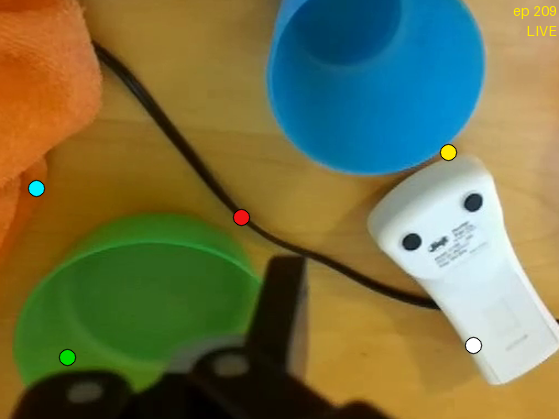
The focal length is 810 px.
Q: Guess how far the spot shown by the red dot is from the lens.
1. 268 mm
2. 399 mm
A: 2.
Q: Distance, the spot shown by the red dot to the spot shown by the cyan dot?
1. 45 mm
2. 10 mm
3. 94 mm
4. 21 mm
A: 3.
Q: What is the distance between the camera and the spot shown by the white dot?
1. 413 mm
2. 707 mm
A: 1.
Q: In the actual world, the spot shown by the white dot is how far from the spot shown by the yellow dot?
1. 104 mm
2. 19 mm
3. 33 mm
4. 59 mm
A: 1.
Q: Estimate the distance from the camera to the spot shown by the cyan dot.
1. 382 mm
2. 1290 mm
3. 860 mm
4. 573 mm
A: 1.
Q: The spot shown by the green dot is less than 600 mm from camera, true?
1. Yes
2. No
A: 1.
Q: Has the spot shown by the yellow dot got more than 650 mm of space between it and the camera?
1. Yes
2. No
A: 2.
